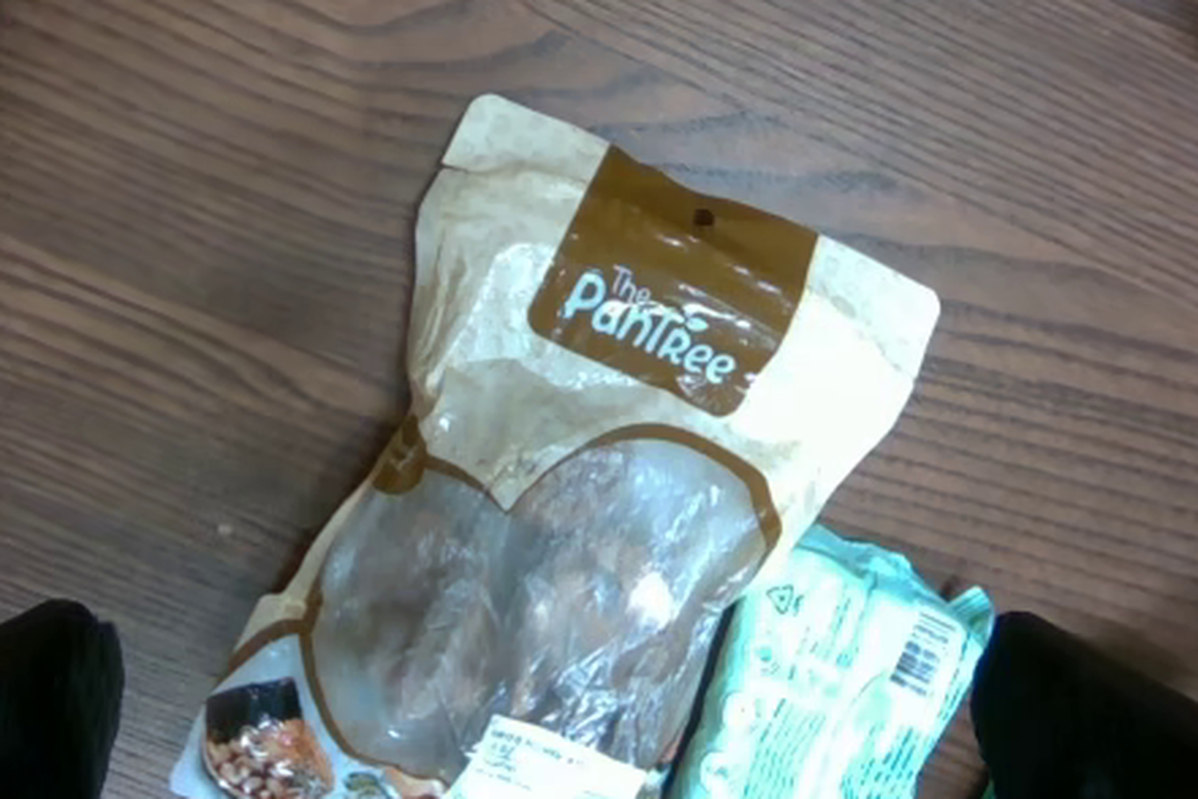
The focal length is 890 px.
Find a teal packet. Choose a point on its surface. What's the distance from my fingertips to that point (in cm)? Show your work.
Where the fingertips would meet: pixel (526, 654), depth: about 9.5 cm
Teal packet: pixel (832, 694), depth: about 26.9 cm
Ahead = object depth - fingertip depth = 26.9 - 9.5 = 17.4 cm
Right of the fingertips: about 9.2 cm
Down from the fingertips: about 7.4 cm
Distance = sqrt(ahead^2 + right^2 + down^2) = sqrt(17.4^2 + 9.2^2 + 7.4^2) = 21.0 cm
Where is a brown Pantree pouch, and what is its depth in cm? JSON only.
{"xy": [588, 528], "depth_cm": 24.7}
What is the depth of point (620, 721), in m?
0.251
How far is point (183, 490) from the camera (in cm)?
27.2
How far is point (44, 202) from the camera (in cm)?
26.4
